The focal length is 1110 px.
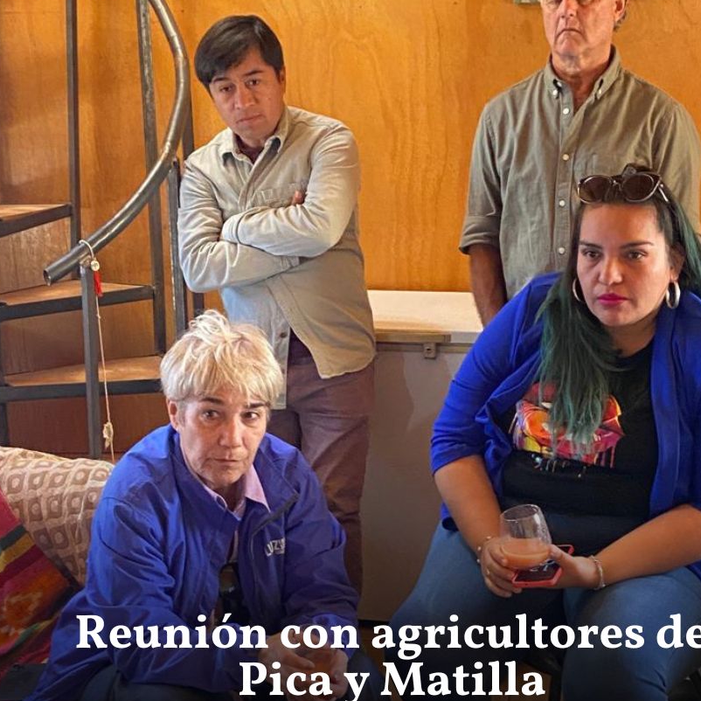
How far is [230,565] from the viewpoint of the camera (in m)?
1.51

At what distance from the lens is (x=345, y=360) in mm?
2080

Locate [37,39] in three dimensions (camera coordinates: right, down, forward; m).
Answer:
(-0.63, -0.63, 2.30)

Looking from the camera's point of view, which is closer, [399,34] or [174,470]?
[174,470]

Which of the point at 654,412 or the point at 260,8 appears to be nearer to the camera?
the point at 654,412

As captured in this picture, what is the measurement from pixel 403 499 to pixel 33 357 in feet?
2.72

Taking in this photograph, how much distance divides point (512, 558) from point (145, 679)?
496 mm

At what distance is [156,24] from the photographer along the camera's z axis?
7.87ft

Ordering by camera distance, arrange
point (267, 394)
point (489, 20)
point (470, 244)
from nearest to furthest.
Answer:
point (267, 394), point (470, 244), point (489, 20)

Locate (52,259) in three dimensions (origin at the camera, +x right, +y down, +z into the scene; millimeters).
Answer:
(-618, -189, 2339)

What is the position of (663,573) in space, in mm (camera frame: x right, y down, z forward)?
(435, 310, 1518)

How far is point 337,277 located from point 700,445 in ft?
2.63

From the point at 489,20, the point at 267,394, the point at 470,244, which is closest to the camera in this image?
the point at 267,394

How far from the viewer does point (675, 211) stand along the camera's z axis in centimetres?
148

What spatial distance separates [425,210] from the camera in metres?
2.53

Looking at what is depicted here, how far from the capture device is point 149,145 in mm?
2338

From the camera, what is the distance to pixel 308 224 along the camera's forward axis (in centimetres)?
196

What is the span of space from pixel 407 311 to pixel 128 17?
0.85 metres

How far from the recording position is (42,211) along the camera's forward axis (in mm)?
2234

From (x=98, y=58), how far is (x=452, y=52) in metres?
0.76

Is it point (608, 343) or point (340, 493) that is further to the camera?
point (340, 493)

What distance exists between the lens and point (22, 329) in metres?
2.35

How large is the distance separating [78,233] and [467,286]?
2.85 ft
